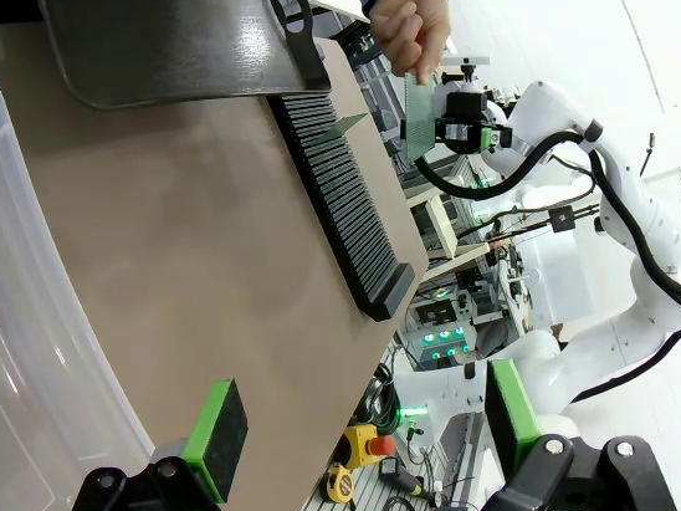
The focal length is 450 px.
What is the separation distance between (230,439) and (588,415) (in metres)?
2.632

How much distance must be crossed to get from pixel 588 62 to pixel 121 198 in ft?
10.710

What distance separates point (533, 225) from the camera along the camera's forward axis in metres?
2.614

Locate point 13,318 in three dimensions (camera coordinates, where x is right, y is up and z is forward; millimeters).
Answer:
(-236, -46, 263)

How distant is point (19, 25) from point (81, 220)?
205 mm

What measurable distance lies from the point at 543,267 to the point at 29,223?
3227mm

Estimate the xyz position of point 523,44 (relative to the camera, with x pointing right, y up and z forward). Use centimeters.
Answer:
(128.5, 148.8, 275.2)

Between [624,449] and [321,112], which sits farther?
[321,112]

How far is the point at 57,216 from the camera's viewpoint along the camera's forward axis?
320mm

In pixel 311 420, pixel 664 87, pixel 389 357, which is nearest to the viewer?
pixel 311 420

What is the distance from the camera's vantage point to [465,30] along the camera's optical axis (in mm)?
2850

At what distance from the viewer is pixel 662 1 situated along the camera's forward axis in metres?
2.252

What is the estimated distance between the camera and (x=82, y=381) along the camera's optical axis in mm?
240

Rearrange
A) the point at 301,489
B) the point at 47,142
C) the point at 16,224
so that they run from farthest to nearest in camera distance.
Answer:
1. the point at 301,489
2. the point at 47,142
3. the point at 16,224

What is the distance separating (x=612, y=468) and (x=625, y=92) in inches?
135.84

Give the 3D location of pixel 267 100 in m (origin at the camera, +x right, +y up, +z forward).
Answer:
(-0.113, 0.239, 0.662)

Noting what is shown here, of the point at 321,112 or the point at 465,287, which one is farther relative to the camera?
the point at 465,287

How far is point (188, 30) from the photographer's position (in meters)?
0.404

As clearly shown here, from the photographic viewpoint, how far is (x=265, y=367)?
1.626 feet

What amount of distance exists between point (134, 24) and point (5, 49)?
0.412 ft

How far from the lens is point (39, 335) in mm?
255

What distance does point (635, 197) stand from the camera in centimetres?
57.2

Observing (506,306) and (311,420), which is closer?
(311,420)
